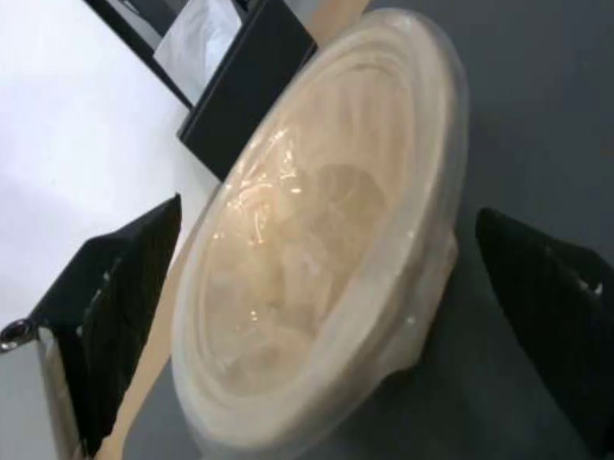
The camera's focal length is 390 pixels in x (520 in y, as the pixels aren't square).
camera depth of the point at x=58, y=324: 7.5 cm
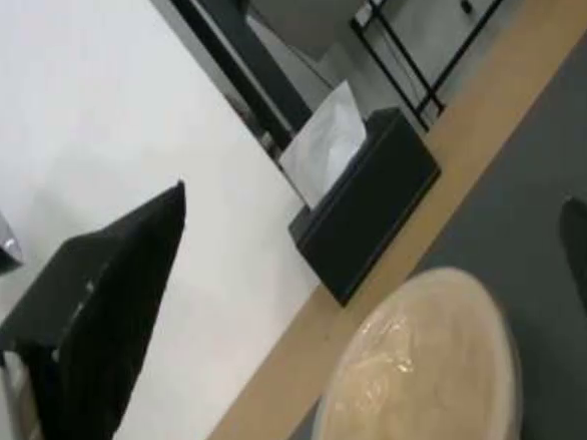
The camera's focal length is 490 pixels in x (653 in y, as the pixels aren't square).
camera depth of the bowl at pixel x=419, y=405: 34.5 cm
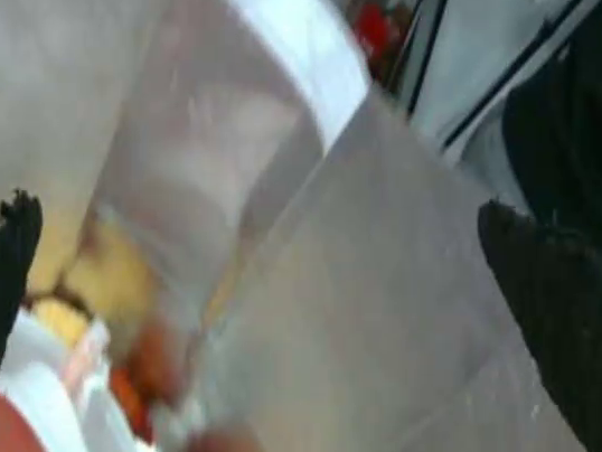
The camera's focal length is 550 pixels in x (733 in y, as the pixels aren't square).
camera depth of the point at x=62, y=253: 38.5 cm
